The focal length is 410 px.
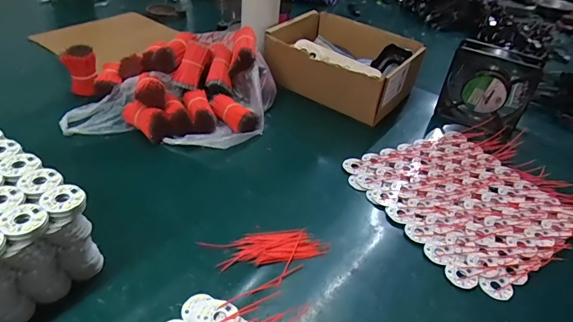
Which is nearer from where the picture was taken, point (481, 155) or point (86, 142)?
point (86, 142)

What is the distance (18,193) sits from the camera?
0.317 metres

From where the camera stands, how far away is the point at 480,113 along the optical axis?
62.5cm

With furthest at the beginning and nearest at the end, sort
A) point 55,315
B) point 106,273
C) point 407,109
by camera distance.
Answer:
1. point 407,109
2. point 106,273
3. point 55,315

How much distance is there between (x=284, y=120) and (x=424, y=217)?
0.261 meters

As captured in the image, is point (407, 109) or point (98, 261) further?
point (407, 109)

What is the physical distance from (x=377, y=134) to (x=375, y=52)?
0.207 m

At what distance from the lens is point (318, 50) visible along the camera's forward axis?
0.667 meters

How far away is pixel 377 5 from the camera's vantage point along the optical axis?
115.8cm

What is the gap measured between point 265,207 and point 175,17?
54.9 centimetres

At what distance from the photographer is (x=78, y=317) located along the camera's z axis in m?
0.331

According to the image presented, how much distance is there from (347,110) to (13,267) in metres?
0.469

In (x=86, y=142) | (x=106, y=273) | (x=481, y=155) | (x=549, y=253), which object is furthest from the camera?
(x=481, y=155)

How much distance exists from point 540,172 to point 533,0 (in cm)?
97.0

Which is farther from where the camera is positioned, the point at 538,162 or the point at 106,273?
the point at 538,162

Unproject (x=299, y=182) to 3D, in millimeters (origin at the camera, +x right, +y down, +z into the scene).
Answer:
(17, 27, 511)

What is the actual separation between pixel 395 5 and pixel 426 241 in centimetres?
87.2

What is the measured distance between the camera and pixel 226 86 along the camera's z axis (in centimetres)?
59.4

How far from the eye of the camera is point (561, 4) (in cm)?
118.0

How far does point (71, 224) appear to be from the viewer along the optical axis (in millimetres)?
318

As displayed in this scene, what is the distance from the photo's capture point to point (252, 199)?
0.477m

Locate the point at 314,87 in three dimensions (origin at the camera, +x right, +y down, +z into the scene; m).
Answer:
(0.044, -0.115, 0.633)

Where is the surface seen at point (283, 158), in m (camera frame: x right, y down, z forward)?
(-0.004, -0.004, 0.543)
